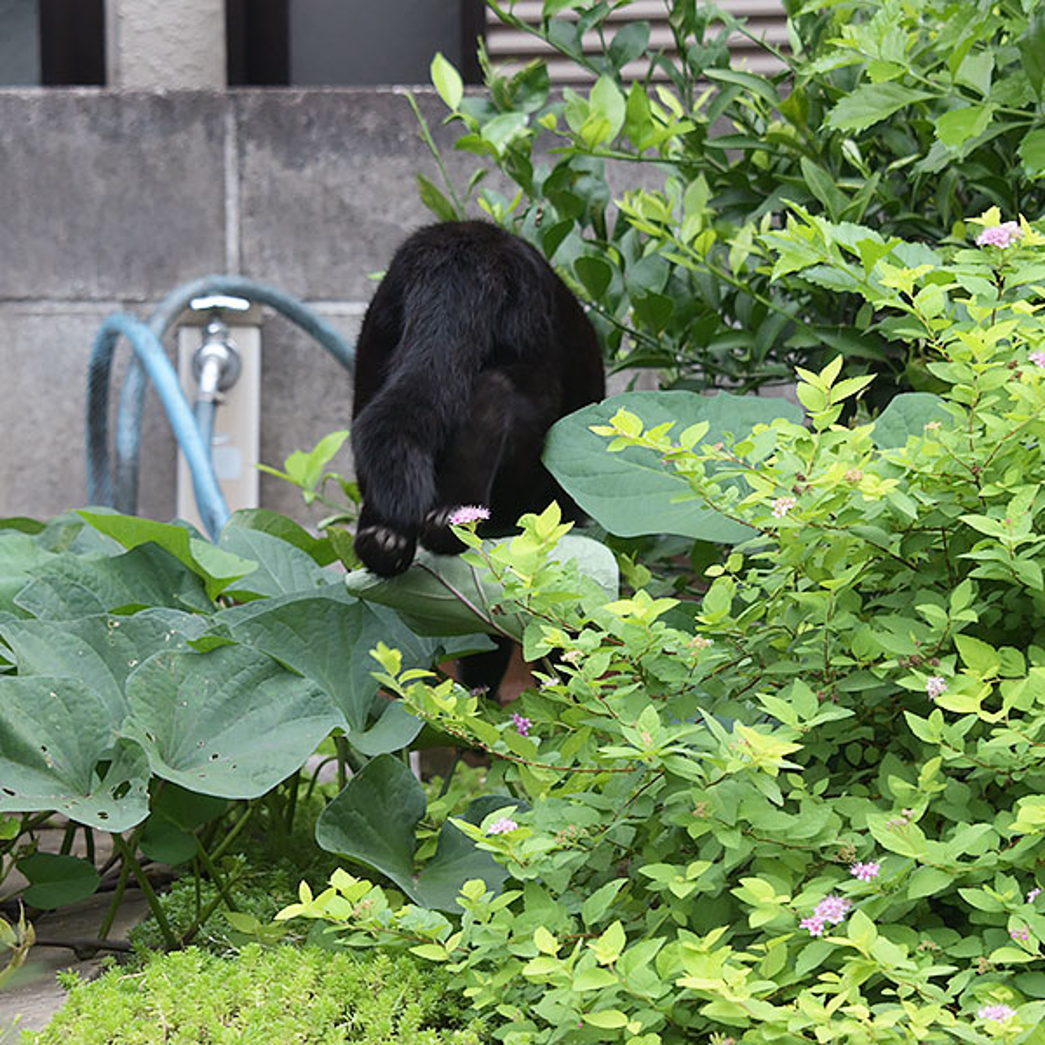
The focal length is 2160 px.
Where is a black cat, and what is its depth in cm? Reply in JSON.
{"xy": [462, 389], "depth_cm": 156.2}
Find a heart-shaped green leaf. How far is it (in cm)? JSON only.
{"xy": [643, 472], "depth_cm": 163.4}
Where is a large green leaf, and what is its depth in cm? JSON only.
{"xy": [471, 589], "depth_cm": 156.7}
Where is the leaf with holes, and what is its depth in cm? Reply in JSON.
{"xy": [33, 756], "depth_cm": 151.7}
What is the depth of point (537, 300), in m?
1.607
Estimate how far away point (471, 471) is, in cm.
157.3
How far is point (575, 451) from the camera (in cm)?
162.4
